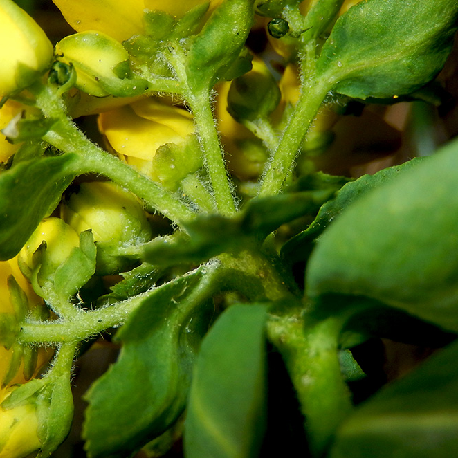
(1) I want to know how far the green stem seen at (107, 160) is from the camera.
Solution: Approximately 6.1 centimeters.
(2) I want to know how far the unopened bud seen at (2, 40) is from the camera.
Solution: Approximately 5.9 centimeters.
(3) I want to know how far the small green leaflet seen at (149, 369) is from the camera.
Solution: Approximately 5.8 centimeters.
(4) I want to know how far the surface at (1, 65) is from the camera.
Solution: Approximately 5.9 centimeters.
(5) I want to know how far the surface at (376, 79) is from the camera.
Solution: Approximately 6.6 centimeters.
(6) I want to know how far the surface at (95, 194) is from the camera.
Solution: Approximately 6.7 centimeters.
